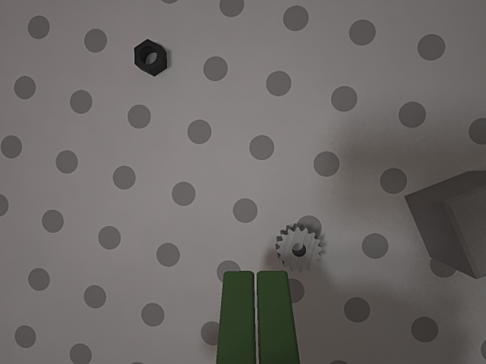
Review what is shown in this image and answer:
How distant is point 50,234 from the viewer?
17.1 cm

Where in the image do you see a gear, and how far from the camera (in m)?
(300,255), 0.149 m

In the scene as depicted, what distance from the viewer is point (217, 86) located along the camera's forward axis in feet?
0.529

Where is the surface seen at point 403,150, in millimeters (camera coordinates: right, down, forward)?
(90, -18, 153)

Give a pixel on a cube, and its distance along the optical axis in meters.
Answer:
(454,222), 0.118 meters

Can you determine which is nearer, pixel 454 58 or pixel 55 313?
pixel 454 58

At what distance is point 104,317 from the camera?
0.556ft

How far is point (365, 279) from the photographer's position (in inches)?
6.14

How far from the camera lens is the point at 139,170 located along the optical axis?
16.6 cm

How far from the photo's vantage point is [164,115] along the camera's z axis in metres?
0.164

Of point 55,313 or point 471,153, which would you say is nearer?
point 471,153

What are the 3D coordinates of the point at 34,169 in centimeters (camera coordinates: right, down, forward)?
(-13.0, -0.8, 17.2)

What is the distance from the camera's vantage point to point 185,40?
0.162 m

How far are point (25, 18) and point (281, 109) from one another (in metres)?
0.168

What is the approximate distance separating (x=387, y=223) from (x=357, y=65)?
9.1 centimetres

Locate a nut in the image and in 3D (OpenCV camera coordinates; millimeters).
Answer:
(145, 51), at (-57, -76, 160)

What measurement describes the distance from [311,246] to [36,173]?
172mm

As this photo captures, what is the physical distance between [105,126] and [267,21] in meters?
0.114

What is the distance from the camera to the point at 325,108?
0.156m
